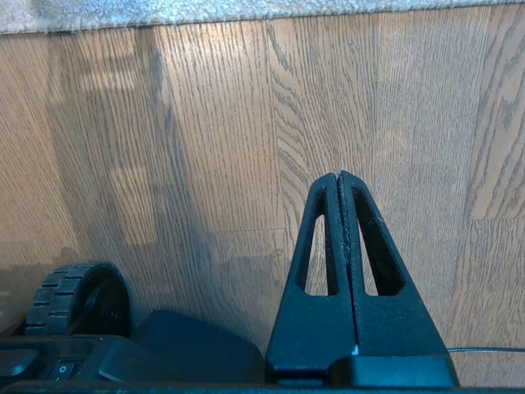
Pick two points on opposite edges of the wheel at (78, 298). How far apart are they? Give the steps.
Actual size ≈ 12.7 cm
Edge pixels: (33, 298), (128, 299)
Size in pixels = √((128 − 33)² + (299 − 298)²) = 95 px
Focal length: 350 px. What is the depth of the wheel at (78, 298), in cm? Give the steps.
Distance = focal length × actual size / size in pixels = 350 × 12.7 / 95 = 46.8 cm
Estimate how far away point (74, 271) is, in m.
0.451
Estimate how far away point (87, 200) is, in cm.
48.3
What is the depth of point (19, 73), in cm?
41.5
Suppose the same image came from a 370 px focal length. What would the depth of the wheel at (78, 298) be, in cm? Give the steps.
Distance = focal length × actual size / size in pixels = 370 × 12.7 / 95 = 49.5 cm
